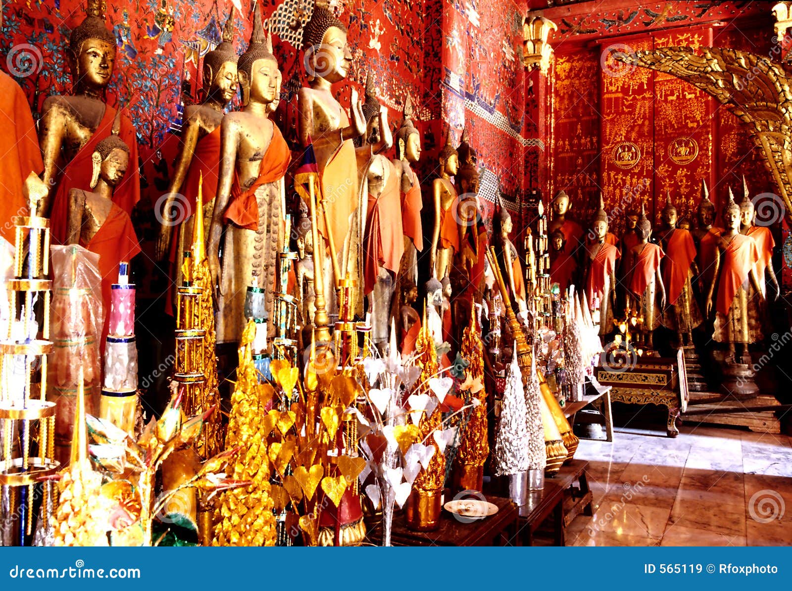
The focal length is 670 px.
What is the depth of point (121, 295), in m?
1.214
